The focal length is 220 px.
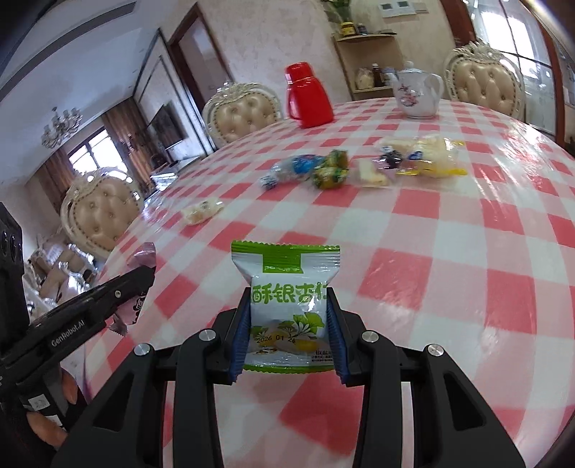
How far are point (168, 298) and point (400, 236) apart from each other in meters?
0.279

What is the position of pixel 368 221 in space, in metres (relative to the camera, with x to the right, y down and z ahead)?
(0.088, -0.020, 0.235)

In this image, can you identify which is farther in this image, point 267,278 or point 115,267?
point 115,267

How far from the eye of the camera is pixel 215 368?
63 mm

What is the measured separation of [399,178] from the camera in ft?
0.919

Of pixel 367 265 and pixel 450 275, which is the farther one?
pixel 367 265

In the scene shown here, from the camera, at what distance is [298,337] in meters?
0.097

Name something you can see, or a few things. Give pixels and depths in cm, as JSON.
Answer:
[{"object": "green-and-white snack packet", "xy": [287, 309], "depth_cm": 10.1}]

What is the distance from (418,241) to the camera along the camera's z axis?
188mm

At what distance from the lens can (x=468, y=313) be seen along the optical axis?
0.118 m

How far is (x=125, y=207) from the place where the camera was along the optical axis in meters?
1.014

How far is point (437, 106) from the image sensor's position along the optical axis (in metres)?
0.423

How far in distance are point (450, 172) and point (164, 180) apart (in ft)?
13.343

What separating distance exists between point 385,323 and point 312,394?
2.86 inches

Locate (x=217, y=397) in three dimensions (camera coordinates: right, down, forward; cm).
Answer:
(-5.5, 12.3, 13.4)

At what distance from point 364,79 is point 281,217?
4.275 feet

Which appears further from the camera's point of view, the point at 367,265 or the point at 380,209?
the point at 380,209

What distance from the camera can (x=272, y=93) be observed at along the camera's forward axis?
130.1 centimetres
